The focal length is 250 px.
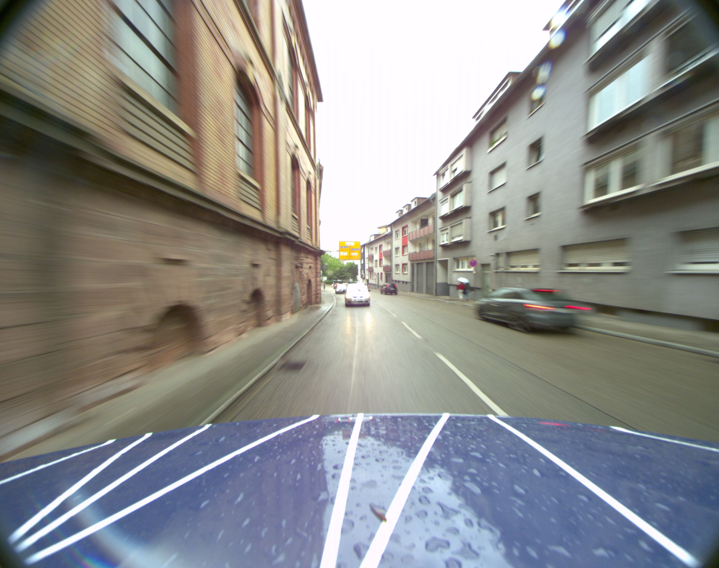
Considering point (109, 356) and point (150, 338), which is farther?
point (150, 338)

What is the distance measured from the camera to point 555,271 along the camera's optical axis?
39.0ft

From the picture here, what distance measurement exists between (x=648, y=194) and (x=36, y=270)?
13.0 meters

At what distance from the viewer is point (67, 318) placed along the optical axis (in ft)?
9.04

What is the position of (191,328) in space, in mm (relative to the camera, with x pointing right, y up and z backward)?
(-3208, -858, -4873)

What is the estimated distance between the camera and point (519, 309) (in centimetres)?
761

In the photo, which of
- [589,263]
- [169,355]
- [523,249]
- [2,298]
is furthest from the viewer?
[523,249]

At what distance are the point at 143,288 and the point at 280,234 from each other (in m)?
5.46

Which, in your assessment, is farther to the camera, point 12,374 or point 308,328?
point 308,328

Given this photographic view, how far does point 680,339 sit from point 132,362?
479 inches

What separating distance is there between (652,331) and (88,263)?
13.0 metres

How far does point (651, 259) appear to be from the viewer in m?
7.94

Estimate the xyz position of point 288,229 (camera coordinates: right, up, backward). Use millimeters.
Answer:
(-3007, 2320, -10876)

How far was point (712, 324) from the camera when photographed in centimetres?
673

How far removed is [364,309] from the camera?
595 inches

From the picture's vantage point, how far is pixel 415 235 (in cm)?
3286

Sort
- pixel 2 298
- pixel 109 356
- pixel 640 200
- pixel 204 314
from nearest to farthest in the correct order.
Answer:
pixel 2 298 < pixel 109 356 < pixel 204 314 < pixel 640 200

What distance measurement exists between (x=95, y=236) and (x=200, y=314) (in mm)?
2189

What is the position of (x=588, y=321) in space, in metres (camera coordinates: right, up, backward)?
(5.63, -0.92, -6.17)

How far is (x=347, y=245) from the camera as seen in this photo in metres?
40.4

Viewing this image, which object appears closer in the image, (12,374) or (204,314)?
(12,374)

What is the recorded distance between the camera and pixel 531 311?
283 inches

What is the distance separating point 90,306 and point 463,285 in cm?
1962
